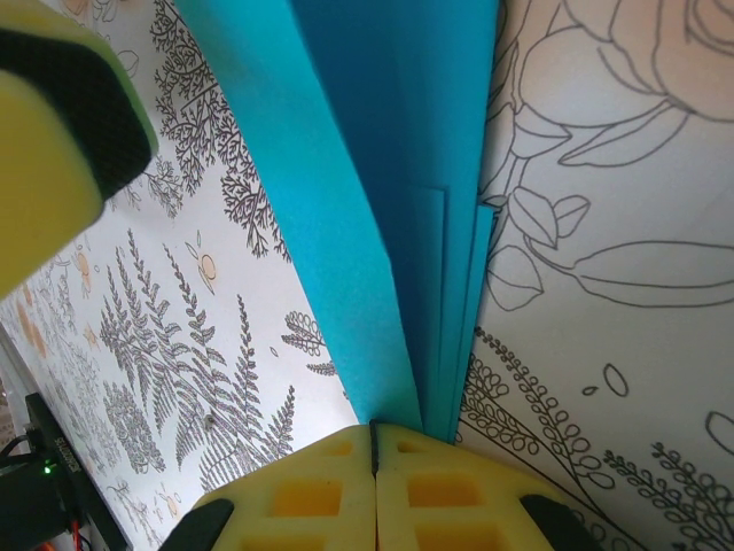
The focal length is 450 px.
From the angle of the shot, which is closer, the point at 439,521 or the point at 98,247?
the point at 439,521

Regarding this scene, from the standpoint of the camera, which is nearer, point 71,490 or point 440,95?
point 440,95

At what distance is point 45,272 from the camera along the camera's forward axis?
0.903 ft

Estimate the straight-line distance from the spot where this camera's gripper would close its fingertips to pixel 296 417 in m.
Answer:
0.03

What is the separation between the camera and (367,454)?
3.01 inches

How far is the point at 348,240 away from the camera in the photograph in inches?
3.06

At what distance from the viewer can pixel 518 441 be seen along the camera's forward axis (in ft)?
0.23

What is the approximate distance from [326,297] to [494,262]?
0.03 metres

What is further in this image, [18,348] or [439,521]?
[18,348]

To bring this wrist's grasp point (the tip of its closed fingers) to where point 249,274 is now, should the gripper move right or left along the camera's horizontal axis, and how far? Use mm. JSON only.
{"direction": "left", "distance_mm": 32}

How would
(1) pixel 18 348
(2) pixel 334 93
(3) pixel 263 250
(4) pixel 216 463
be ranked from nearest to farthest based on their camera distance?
(2) pixel 334 93 < (3) pixel 263 250 < (4) pixel 216 463 < (1) pixel 18 348

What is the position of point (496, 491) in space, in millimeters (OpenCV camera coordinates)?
(18, 31, 64)

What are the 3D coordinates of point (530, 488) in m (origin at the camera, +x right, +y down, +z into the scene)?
(0.023, 0.031, 0.065)

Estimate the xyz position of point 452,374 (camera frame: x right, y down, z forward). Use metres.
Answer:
(0.014, 0.017, 0.076)

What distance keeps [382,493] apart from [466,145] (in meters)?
0.05

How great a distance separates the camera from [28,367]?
1.385 feet

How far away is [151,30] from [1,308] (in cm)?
46.5

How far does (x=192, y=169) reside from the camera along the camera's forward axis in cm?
12.2

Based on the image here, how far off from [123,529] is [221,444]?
0.22 meters

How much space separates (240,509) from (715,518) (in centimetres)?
6.1

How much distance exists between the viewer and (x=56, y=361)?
1.041 feet

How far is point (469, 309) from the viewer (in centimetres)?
7.1

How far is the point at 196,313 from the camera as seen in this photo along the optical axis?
141 millimetres

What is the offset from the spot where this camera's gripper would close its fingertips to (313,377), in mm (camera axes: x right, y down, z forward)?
(-15, -12, 13)

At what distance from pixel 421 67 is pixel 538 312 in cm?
3.9

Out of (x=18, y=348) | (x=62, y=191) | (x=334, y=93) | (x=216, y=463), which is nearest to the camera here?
(x=62, y=191)

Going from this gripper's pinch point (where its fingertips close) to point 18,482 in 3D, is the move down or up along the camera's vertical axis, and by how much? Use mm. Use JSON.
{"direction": "down", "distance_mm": 122}
